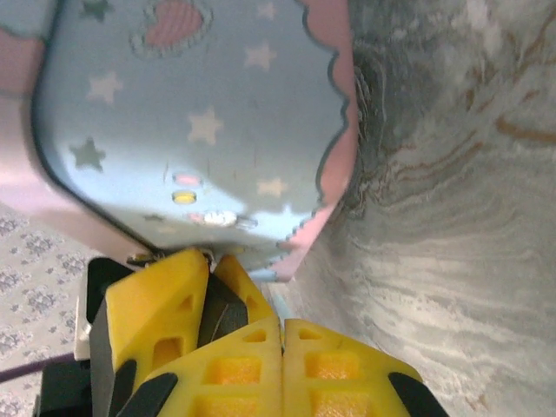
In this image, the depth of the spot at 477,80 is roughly 3.3 inches.
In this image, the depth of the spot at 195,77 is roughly 2.7 inches.
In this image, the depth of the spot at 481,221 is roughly 3.7 inches.
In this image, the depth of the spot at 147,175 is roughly 2.9 inches.
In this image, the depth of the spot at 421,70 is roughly 4.1 inches.
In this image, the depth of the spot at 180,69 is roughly 2.7 inches.
